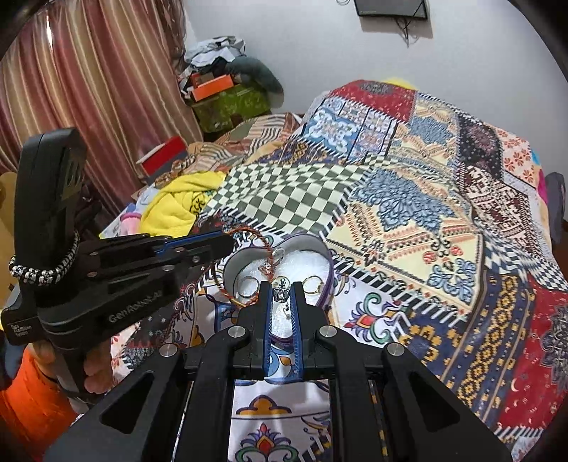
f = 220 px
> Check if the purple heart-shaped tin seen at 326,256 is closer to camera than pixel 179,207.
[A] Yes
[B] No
A
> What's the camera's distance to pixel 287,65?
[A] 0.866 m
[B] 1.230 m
B
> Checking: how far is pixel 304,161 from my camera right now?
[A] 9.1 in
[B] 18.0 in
B
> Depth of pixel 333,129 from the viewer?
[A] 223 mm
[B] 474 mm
B
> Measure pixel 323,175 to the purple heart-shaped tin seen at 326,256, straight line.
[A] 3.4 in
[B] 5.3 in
B
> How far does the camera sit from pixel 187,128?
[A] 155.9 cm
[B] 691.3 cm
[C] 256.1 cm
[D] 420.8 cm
A
